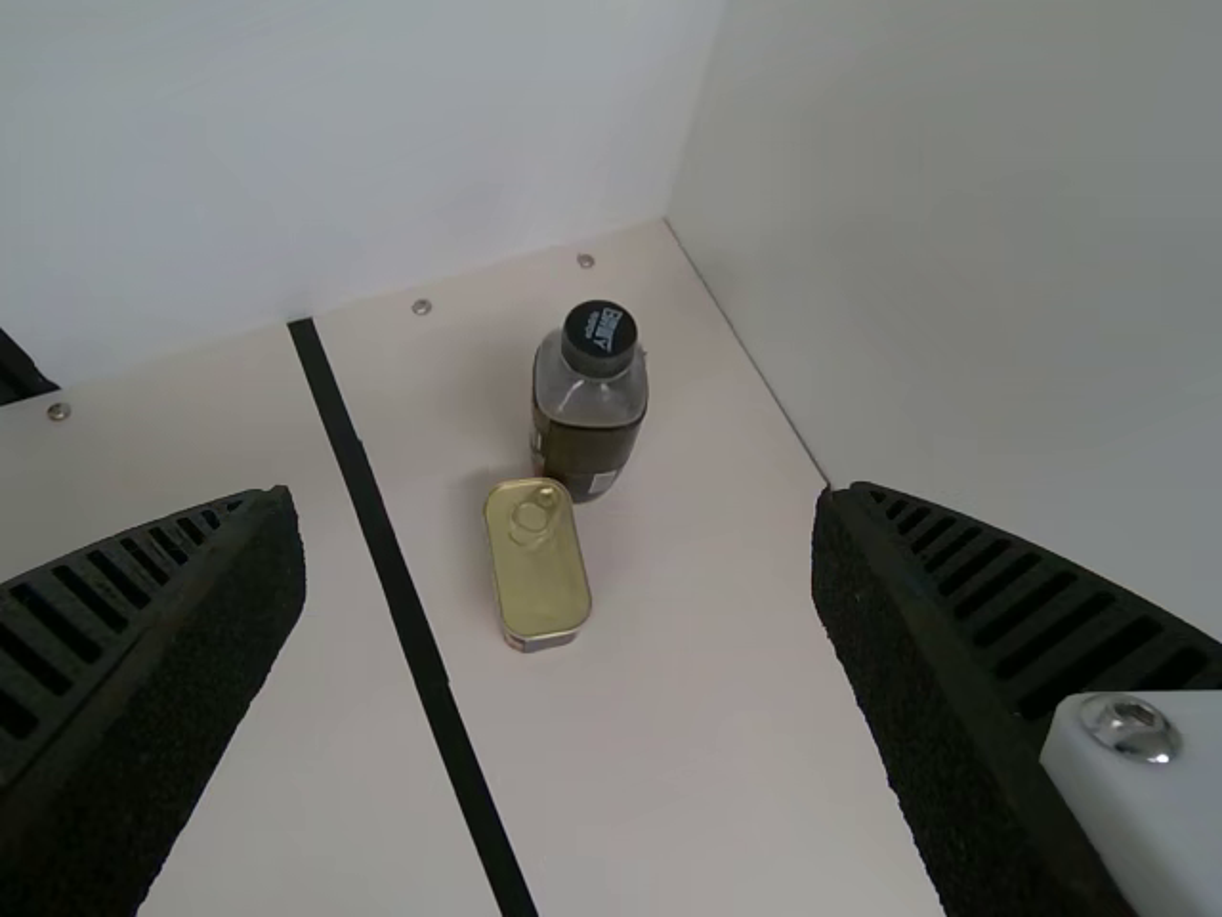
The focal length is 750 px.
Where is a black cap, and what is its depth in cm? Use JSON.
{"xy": [600, 329], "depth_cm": 39.3}
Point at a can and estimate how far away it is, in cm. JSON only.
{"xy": [545, 600], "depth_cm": 44.6}
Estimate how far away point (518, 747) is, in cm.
44.9
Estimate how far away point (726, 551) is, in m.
0.53
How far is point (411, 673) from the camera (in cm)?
46.1
